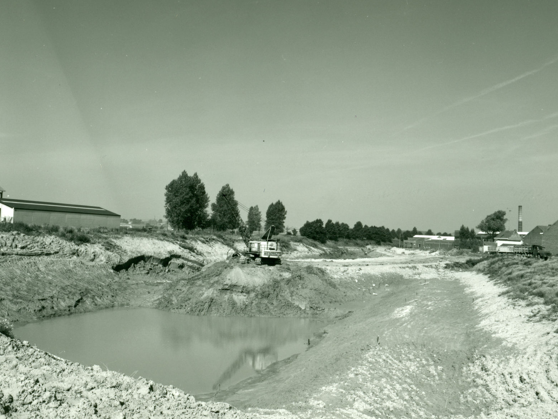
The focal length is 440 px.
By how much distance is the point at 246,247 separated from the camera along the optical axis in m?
38.6

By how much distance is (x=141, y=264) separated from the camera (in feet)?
122

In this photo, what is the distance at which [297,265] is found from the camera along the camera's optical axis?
38629mm

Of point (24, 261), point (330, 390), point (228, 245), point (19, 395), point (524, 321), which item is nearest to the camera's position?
point (19, 395)

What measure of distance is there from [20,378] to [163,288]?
25.6 meters

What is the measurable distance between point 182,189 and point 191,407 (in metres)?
57.9

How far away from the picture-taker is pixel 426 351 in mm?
14216

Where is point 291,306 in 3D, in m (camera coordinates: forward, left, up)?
(27.51, -0.76, -6.08)

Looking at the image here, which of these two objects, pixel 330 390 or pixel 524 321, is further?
pixel 524 321

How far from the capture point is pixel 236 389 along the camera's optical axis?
13.2 meters

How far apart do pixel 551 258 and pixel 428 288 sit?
57.8 feet

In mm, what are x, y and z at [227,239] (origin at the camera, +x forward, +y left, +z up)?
(57781, 6705, -3979)

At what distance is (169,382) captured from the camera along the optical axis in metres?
13.6

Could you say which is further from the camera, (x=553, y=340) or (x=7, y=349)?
(x=553, y=340)

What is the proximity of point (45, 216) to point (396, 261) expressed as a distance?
41091 mm

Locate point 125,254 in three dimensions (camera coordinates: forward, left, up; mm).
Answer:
(37258, 12972, -3837)

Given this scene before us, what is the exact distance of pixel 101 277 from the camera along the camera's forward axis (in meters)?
32.9

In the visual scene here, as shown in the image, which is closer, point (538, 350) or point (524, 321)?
point (538, 350)

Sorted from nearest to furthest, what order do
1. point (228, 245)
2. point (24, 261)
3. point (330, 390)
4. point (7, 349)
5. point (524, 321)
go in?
point (7, 349), point (330, 390), point (524, 321), point (24, 261), point (228, 245)

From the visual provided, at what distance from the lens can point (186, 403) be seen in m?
7.66

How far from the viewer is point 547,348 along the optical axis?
1204 cm

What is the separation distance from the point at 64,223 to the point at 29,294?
18725 millimetres

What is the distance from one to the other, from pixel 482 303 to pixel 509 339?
27.0 ft
